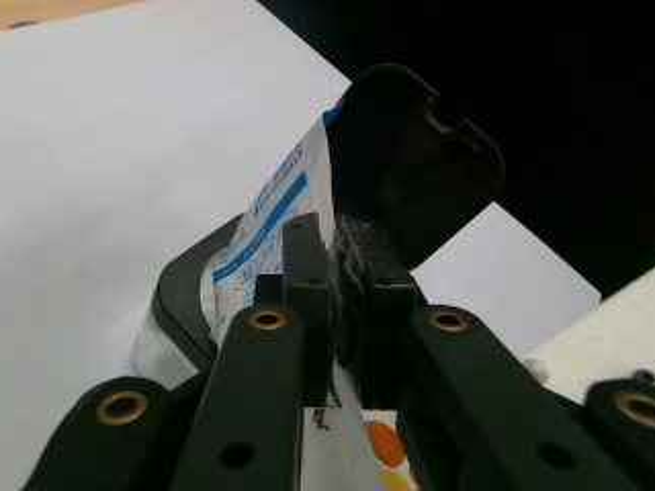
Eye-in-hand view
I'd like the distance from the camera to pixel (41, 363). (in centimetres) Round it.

20 cm

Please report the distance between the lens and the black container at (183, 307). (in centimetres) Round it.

16 cm

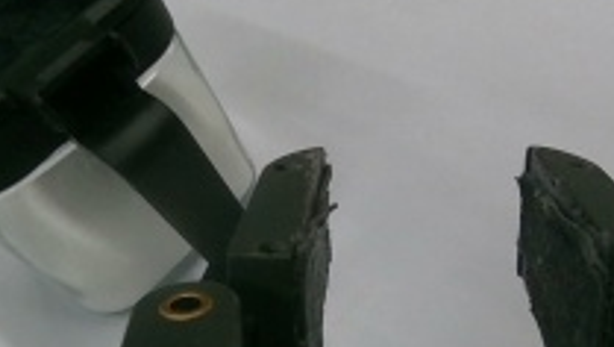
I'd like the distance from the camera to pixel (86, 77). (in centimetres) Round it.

14 cm

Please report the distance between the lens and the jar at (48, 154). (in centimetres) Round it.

15 cm

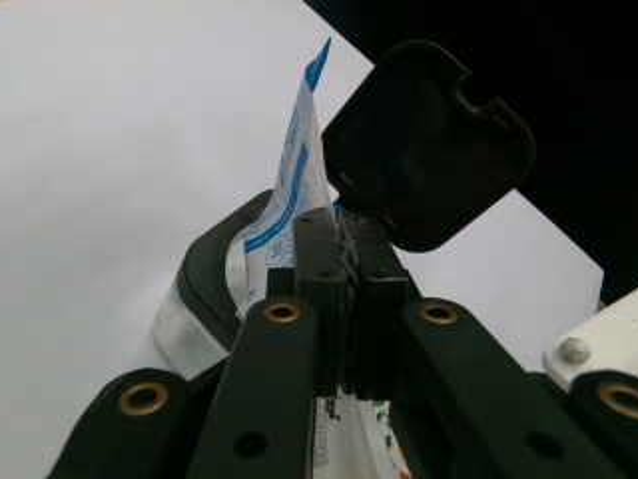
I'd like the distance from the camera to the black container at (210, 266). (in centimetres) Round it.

16 cm

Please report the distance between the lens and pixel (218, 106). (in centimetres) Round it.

32 cm

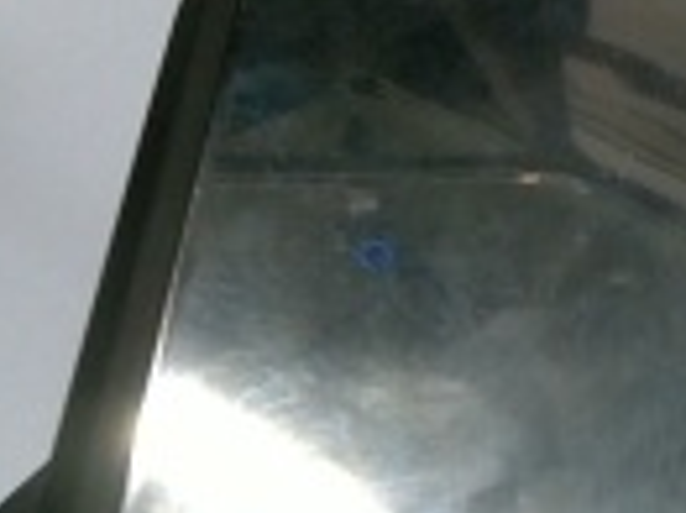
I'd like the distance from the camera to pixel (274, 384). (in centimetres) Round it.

8 cm

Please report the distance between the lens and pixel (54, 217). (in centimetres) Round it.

26 cm

